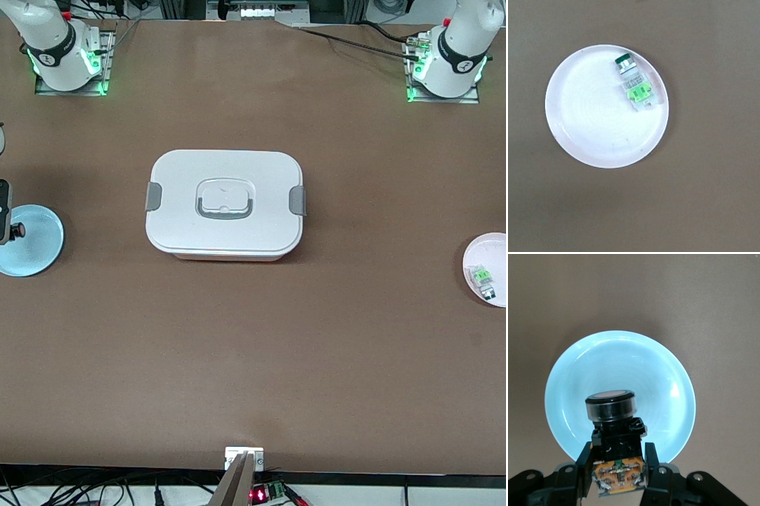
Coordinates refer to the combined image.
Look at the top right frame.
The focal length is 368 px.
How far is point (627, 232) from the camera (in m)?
0.599
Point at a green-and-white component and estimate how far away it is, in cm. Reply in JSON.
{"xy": [633, 83], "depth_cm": 52.5}
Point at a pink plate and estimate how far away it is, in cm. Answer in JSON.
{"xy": [583, 112], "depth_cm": 56.1}
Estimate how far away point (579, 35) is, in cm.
54.2
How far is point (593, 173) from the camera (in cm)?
58.2
